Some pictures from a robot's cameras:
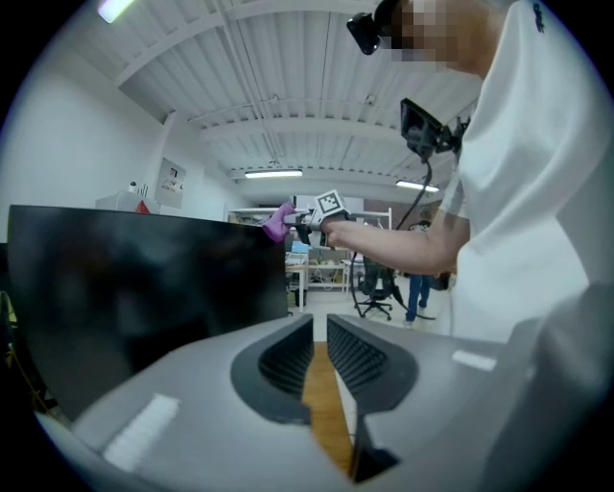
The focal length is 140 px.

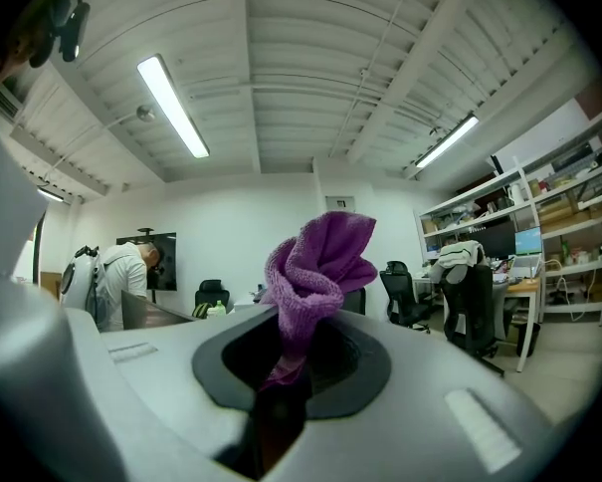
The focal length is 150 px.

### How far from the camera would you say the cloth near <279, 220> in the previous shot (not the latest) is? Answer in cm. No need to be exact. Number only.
43

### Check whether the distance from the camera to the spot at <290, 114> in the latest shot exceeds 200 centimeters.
No.

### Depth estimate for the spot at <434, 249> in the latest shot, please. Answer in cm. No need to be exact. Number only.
209

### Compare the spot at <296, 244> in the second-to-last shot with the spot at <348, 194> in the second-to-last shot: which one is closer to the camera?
spot at <296, 244> in the second-to-last shot

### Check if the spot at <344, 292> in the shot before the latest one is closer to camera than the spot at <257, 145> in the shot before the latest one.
No.

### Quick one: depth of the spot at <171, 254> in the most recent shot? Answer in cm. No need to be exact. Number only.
141

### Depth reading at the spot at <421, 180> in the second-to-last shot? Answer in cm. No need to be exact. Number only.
299

